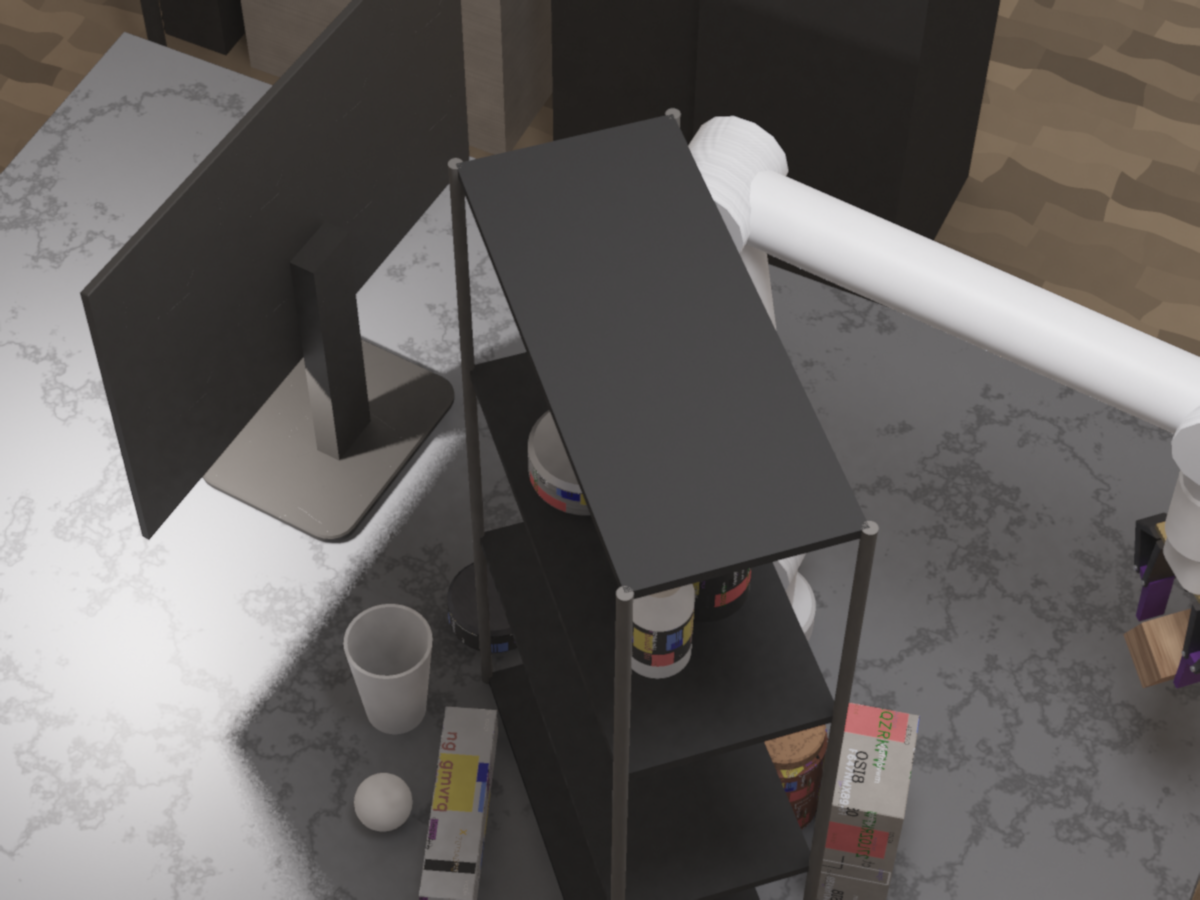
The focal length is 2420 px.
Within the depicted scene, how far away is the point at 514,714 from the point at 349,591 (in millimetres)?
206

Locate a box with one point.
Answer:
(868, 804)

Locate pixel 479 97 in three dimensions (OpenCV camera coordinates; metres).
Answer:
(-0.187, -0.547, 3.761)

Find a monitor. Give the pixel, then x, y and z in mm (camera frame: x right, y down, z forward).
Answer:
(288, 284), at (-272, -144, 2116)

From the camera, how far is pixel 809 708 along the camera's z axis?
1.639m

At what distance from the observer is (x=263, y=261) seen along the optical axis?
2056mm

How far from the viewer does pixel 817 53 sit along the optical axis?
3219 mm

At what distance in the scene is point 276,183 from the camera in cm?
201.9

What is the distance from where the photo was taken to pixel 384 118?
215.0 cm

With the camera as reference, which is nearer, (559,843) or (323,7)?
(559,843)

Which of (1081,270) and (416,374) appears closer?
(416,374)

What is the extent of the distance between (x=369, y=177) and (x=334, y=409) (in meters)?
0.223

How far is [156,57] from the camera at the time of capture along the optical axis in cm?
264.7

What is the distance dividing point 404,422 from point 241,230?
384mm

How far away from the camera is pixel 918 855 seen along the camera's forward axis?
206.8 cm

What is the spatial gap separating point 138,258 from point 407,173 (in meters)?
0.426

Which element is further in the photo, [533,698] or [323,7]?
[323,7]

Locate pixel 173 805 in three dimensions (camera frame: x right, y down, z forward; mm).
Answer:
(-368, 307, 2094)

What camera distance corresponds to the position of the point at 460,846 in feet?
6.651
